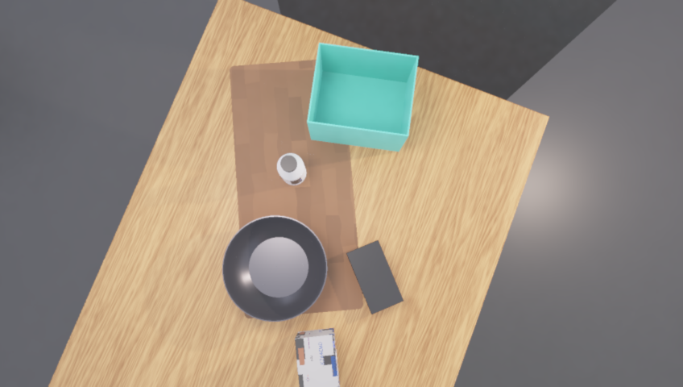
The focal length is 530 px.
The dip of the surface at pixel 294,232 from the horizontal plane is 45°.
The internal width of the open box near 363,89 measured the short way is 143 mm.
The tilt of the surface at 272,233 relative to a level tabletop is 39°.
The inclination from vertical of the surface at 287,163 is 90°.
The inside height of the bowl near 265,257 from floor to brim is 65 mm.
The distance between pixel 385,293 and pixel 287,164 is 313 mm.
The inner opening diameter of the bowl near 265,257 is 192 mm.
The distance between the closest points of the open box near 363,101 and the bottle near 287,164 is 52 mm.
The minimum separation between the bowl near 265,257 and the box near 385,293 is 46 mm.
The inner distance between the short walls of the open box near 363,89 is 176 mm.
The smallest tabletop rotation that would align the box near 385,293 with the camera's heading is 26°.
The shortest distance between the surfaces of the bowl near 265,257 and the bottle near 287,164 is 68 mm.
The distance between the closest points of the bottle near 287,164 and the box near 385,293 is 168 mm.
